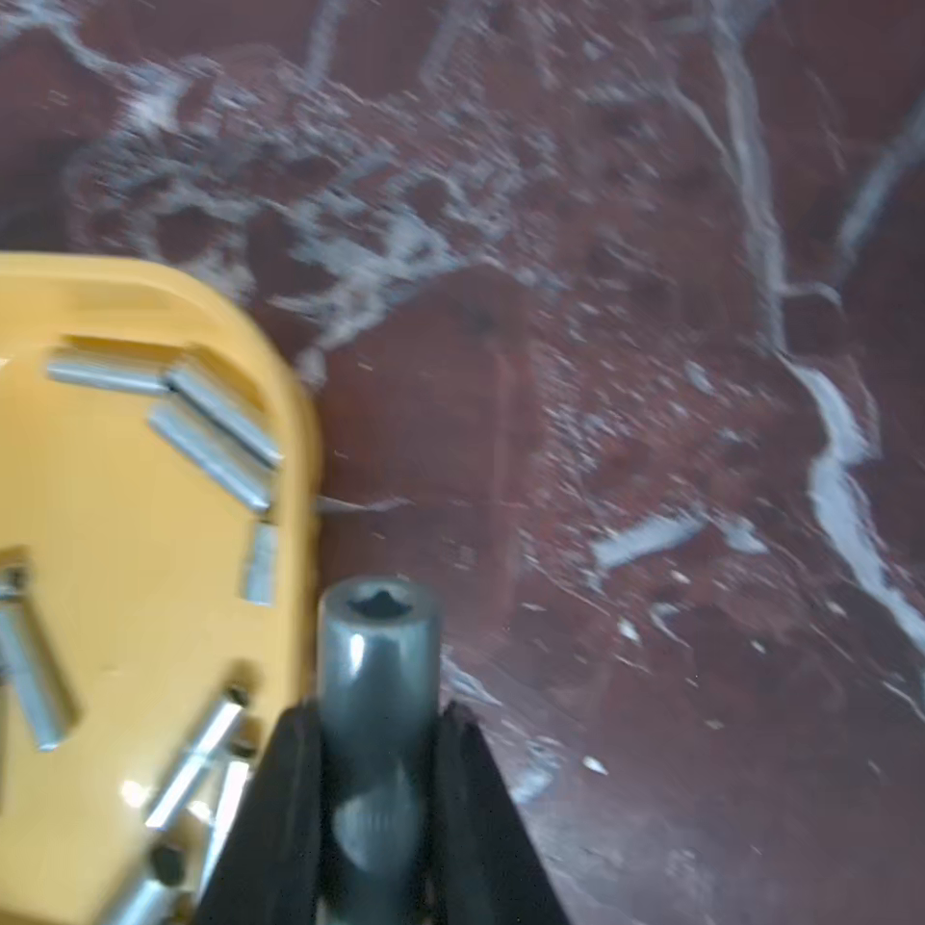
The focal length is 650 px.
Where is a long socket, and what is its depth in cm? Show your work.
Position in the image: (382, 624)
Endpoints: (324, 765), (429, 767)
Apparent size = sqrt((429 - 324)^2 + (767 - 765)^2) = 105 px
Physical size: about 1.4 cm
Depth = focal length * physical size / apparent size = 650 * 1.4 / 105 = 8.7 cm
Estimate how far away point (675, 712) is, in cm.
19.9
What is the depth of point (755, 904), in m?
0.193
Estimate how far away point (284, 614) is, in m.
0.153
